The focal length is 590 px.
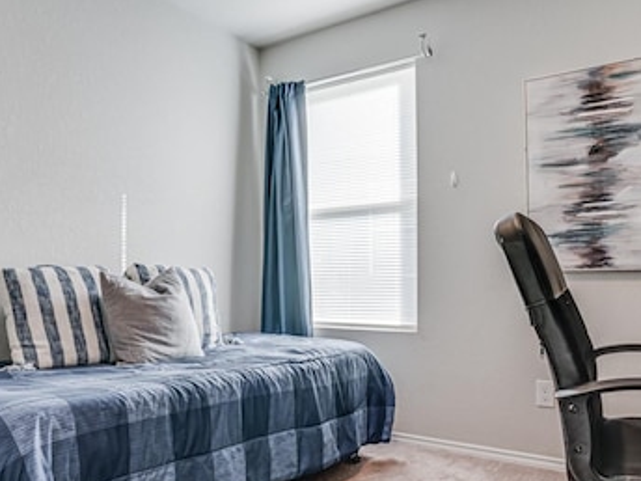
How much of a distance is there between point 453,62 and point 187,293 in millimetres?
1813

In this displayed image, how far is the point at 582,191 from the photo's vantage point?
2728 mm

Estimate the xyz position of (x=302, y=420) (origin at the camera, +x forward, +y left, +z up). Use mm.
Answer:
(2321, 72, -726)

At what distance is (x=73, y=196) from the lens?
8.99 ft

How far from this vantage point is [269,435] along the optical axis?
7.05 ft

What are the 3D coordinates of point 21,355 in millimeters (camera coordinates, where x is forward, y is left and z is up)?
(2166, 1131, -435)

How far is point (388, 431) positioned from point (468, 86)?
1788 mm

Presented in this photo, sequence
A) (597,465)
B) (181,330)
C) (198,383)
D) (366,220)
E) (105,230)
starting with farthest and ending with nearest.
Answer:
1. (366,220)
2. (105,230)
3. (181,330)
4. (198,383)
5. (597,465)

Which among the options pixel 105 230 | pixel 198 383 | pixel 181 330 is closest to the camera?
pixel 198 383

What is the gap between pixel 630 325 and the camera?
2628 mm

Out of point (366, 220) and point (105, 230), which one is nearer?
point (105, 230)

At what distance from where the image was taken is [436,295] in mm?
3122

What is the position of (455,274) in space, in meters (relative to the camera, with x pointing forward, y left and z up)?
(3.07, -0.70, -0.18)

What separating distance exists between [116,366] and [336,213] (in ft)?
5.67

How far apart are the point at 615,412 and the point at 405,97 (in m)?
1.93

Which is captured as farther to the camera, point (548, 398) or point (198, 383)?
point (548, 398)

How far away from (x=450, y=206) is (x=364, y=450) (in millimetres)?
1362

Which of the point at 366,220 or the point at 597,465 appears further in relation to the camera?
the point at 366,220

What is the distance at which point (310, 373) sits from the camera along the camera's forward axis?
240 centimetres

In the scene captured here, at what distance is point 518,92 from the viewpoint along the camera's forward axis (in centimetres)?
294

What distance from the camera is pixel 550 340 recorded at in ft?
4.29

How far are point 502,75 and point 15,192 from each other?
7.70 feet

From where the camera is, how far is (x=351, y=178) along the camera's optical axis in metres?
3.52
